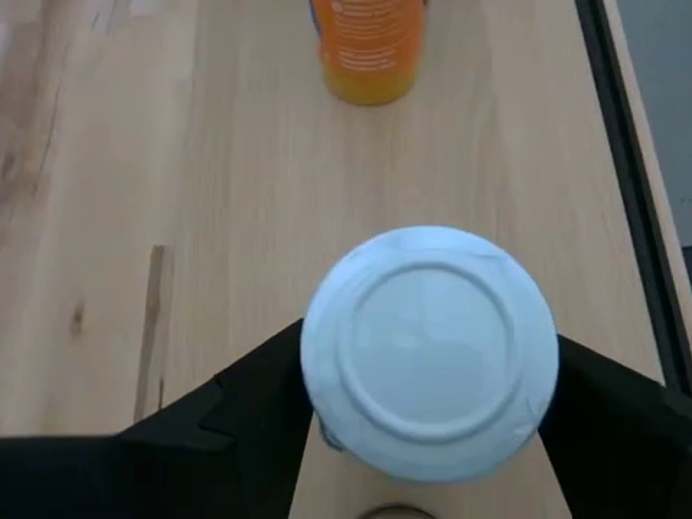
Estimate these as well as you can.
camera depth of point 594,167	0.203m.
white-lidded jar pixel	430,351
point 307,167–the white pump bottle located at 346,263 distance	White pump bottle not visible.
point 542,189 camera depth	0.202m.
